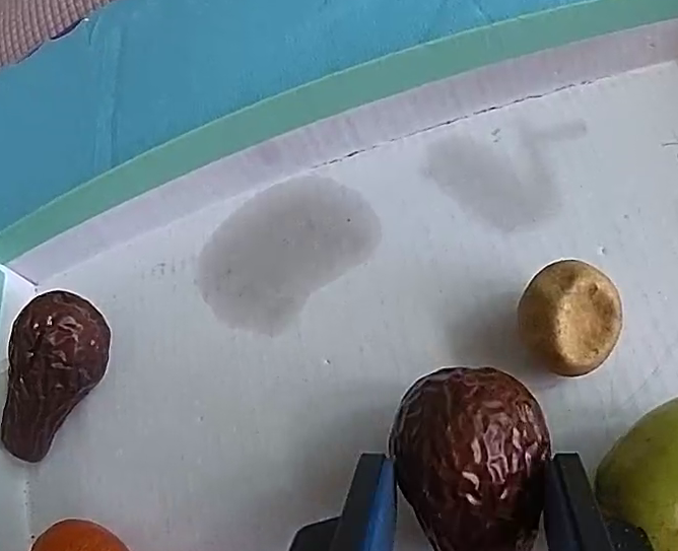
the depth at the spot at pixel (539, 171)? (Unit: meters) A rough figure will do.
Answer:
0.17 meters.
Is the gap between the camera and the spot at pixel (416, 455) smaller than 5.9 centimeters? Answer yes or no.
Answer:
No.
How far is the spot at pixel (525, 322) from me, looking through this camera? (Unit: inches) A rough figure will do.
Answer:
5 inches.
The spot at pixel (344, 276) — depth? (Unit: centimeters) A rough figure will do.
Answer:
18 centimeters.
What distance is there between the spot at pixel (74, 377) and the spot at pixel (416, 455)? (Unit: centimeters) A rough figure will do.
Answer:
11 centimeters.
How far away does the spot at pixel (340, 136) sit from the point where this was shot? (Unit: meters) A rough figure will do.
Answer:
0.20 meters.
